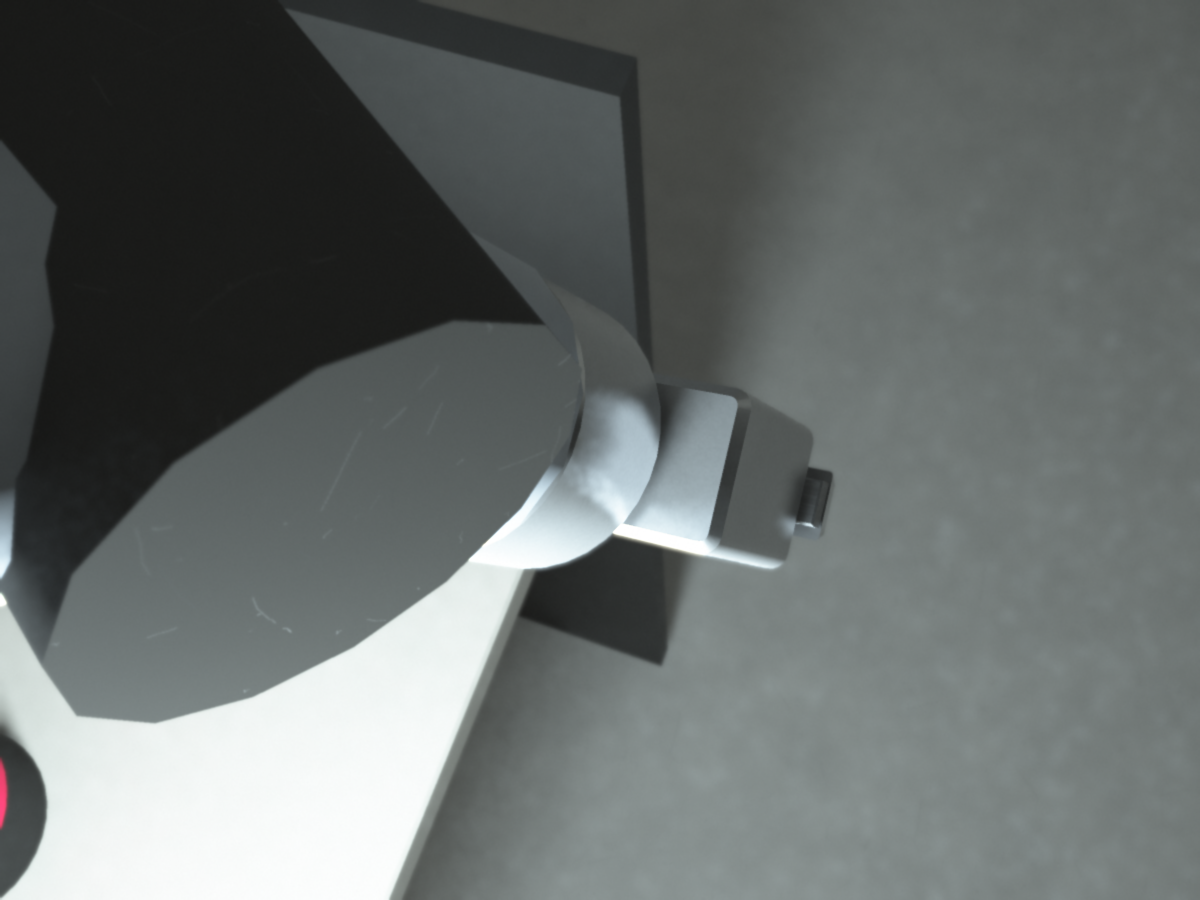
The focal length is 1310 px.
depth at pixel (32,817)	593 millimetres
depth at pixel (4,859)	576 millimetres
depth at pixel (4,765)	579 millimetres
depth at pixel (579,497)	257 millimetres
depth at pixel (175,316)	148 millimetres
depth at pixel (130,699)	179 millimetres
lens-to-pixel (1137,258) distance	1499 millimetres
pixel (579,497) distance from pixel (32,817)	449 millimetres
